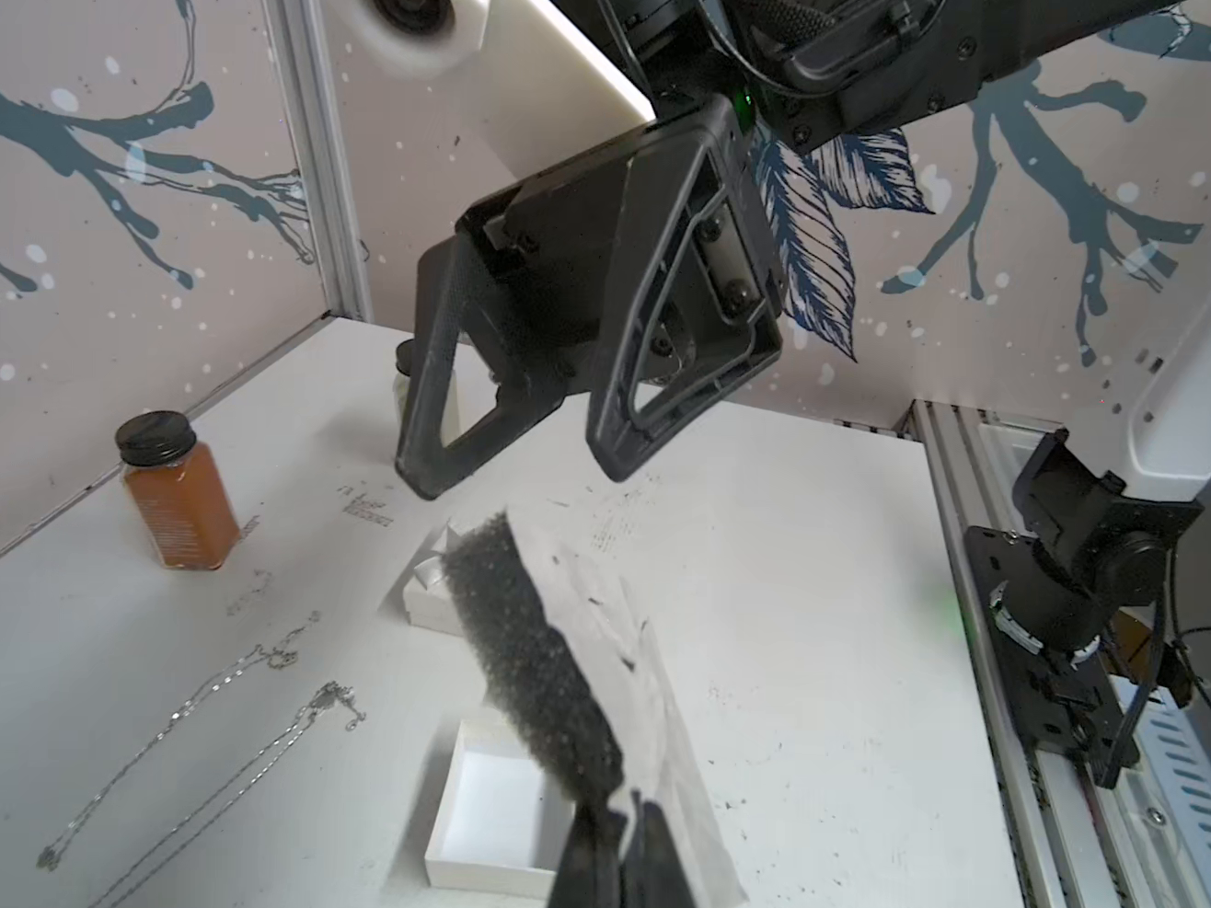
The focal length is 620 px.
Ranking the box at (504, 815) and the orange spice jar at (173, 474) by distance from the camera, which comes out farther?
orange spice jar
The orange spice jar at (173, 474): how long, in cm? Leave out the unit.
11.0
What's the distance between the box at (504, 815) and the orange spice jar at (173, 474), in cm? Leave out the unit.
29.8
